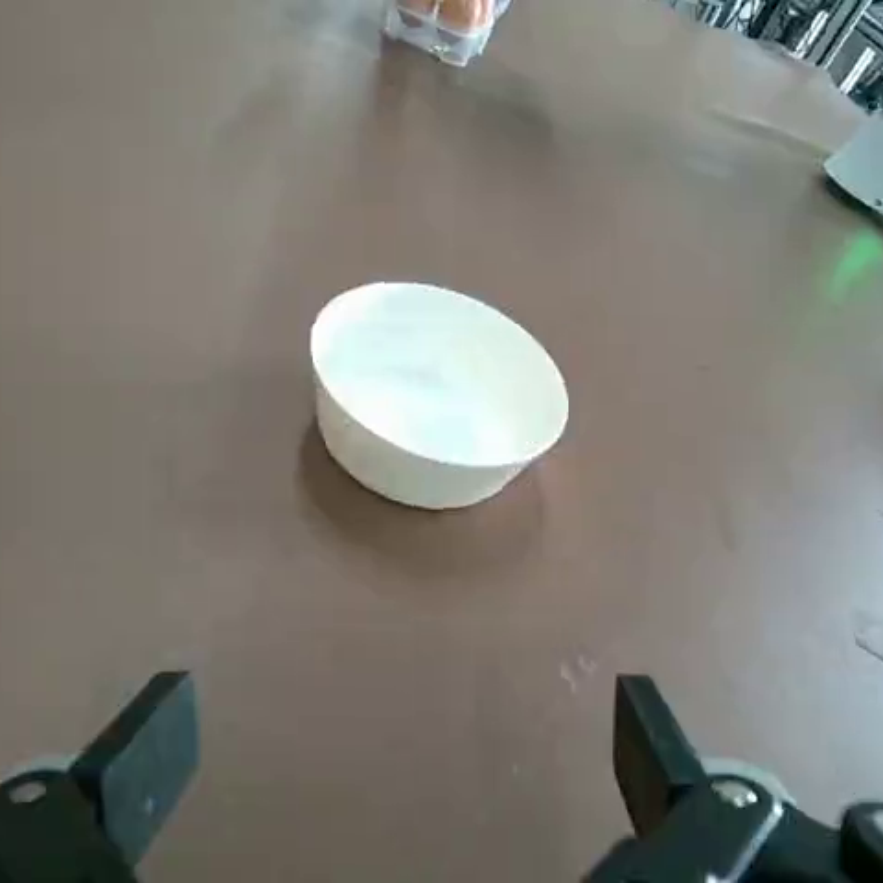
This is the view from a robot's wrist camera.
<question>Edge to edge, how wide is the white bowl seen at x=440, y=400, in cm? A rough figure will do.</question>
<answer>11</answer>
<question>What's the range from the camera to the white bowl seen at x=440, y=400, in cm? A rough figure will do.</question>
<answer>36</answer>
